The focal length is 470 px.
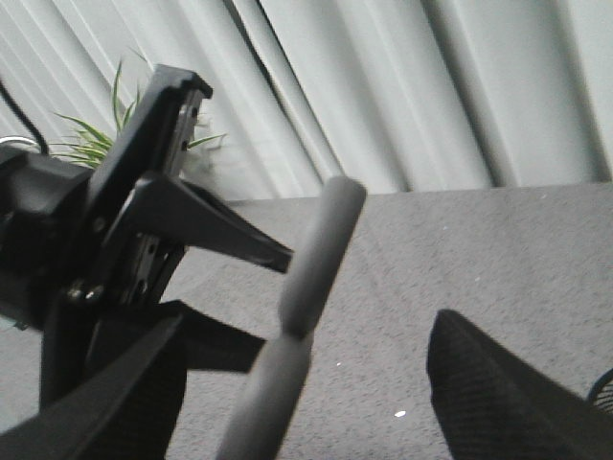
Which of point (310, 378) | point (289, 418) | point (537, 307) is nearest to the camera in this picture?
point (289, 418)

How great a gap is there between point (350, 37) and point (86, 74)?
2.517ft

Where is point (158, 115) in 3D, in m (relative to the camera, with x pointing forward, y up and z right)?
(0.197, 0.044, -0.063)

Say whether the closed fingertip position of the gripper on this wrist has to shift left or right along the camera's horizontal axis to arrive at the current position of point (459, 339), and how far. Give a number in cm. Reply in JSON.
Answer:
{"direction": "right", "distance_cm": 3.0}

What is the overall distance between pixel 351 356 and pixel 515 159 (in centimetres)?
35.5

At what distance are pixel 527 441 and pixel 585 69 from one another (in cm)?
58.4

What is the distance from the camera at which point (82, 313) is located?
18.4 cm

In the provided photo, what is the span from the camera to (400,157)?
80.0cm

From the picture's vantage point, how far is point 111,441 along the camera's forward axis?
7.2 cm

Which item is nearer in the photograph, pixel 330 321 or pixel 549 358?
pixel 549 358

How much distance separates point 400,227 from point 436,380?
0.61m

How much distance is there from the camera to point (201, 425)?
1.806ft

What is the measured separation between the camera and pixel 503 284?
0.51 m

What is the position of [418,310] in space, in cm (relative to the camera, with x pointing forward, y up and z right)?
(53.8, -10.4, 12.4)

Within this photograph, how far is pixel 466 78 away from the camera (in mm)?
642

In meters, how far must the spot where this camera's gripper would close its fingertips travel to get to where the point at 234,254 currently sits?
0.08

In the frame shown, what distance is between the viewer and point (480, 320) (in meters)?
0.48

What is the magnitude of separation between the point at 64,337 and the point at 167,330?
10.4 cm

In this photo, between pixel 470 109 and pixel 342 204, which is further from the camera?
pixel 470 109

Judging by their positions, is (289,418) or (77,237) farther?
(77,237)

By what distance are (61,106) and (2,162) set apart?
130.5 centimetres

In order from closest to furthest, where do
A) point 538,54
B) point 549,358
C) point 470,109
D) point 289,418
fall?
point 289,418 → point 549,358 → point 538,54 → point 470,109

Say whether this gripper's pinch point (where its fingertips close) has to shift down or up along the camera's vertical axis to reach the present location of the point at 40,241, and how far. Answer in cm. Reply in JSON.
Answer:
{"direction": "up", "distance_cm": 2.4}

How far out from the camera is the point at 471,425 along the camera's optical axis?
0.09 meters

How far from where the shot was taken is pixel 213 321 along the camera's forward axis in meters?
0.20

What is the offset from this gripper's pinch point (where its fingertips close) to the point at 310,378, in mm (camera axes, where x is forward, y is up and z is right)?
(413, -146, 0)

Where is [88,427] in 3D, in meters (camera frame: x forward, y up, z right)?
(0.069, -0.030, -0.032)
